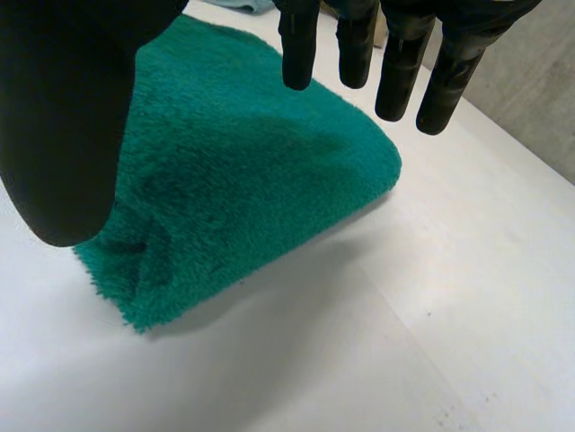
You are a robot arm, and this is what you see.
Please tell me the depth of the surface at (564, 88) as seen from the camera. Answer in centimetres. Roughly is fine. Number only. 55
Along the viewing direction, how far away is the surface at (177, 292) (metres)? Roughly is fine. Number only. 0.15
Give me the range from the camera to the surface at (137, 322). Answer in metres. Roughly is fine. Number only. 0.14
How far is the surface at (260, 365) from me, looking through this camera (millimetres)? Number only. 150
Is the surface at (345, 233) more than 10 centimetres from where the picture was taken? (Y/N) Y
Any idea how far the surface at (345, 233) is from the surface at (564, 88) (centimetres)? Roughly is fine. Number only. 56
